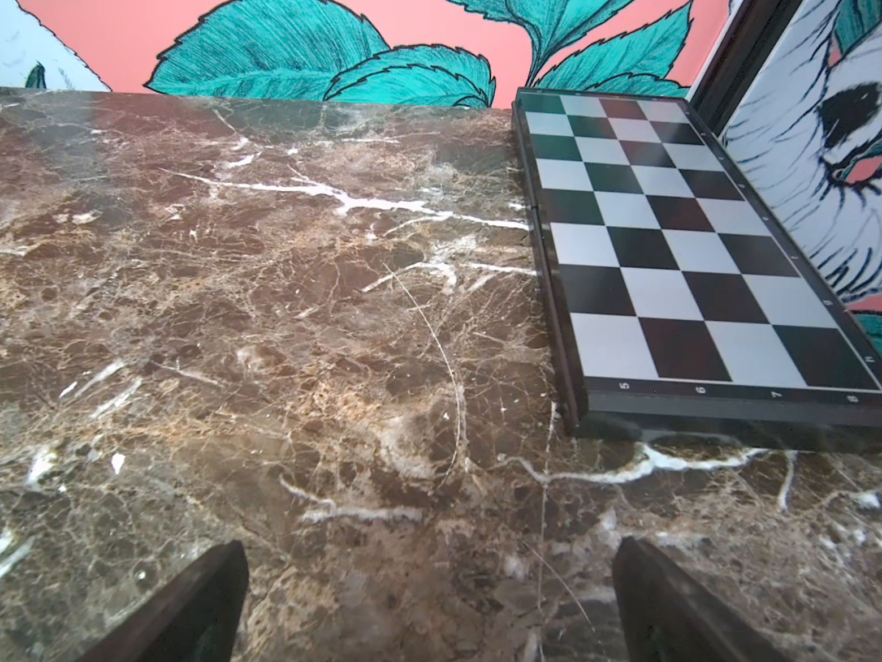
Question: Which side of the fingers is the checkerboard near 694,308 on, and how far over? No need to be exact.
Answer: 5 in to the right.

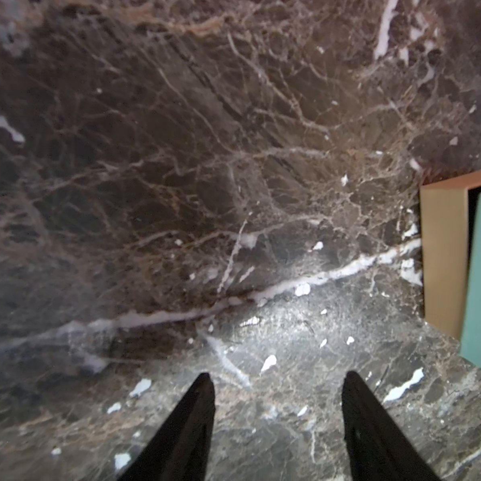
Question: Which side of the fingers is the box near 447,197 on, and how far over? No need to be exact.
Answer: 3 in to the right.

